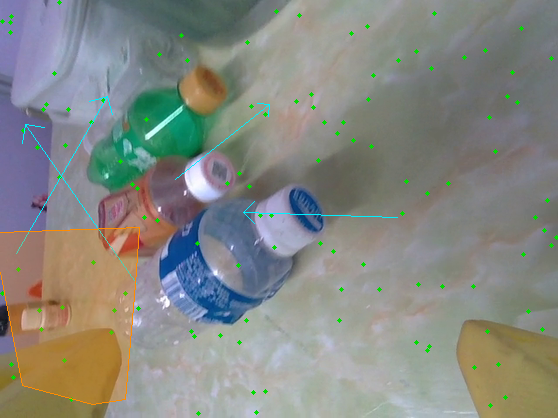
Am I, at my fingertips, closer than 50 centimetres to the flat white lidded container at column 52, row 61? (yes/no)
Yes

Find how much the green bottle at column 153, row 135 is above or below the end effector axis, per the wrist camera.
Up: 1.7 centimetres

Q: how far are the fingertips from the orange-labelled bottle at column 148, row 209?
16.7 centimetres

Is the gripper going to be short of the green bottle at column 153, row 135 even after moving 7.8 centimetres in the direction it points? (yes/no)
Yes

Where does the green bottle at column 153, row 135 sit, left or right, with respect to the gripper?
Left

